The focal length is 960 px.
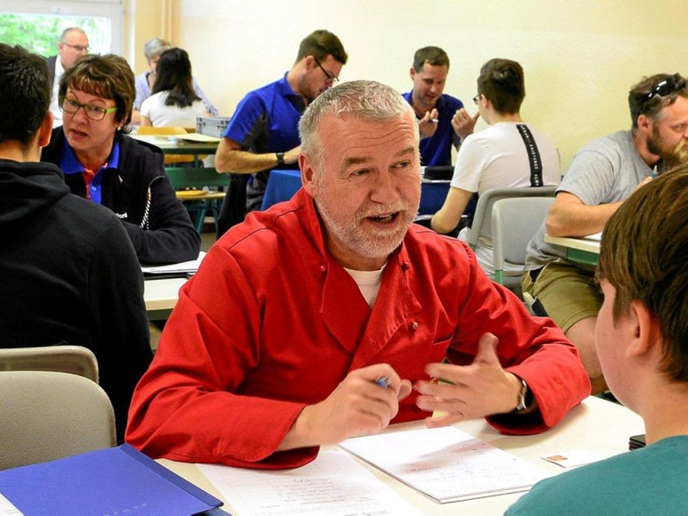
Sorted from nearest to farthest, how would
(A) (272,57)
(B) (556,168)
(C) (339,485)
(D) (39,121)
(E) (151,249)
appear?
(C) (339,485), (D) (39,121), (E) (151,249), (B) (556,168), (A) (272,57)

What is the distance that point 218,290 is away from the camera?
5.69 feet

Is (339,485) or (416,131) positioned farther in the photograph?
(416,131)

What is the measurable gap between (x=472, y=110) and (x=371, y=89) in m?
4.16

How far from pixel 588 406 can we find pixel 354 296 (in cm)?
53

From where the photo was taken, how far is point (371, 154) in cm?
188

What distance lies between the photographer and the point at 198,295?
1.74 metres

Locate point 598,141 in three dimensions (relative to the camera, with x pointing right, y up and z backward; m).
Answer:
(0.97, 0.45, -3.69)

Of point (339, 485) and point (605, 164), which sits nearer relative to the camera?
point (339, 485)

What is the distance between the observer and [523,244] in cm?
394

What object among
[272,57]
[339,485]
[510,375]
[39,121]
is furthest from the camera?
[272,57]

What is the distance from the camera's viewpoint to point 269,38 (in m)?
8.71

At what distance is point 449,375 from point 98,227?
93cm

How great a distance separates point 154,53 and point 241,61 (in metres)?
0.94

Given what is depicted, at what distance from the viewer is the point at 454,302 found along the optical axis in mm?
1956

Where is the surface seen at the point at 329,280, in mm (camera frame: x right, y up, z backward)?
(-26, -41, -1802)

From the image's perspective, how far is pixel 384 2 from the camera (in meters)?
6.79

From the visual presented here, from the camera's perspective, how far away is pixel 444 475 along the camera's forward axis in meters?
1.52

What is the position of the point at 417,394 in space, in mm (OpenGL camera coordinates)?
(145, -269, -1898)

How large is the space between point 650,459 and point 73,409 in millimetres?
1078

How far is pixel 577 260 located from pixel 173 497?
2.45 metres

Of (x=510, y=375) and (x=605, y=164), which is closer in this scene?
(x=510, y=375)

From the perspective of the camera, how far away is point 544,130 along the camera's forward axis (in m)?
5.46
